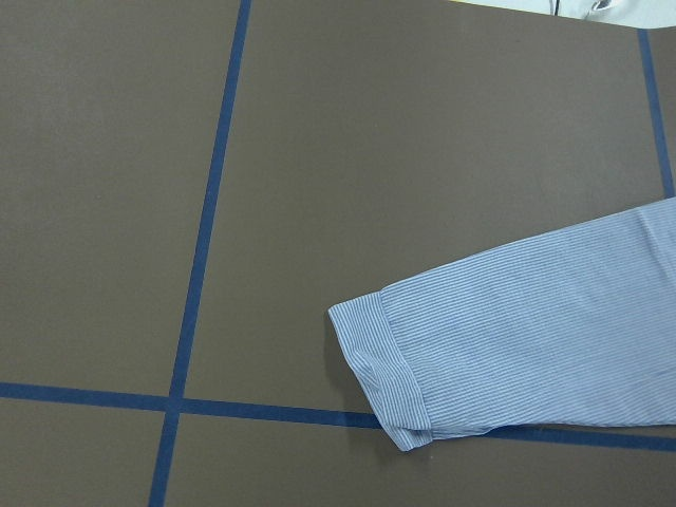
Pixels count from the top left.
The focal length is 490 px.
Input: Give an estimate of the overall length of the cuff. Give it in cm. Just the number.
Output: 11.3
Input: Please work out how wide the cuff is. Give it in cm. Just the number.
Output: 3.8
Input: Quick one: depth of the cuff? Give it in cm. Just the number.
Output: 35.2
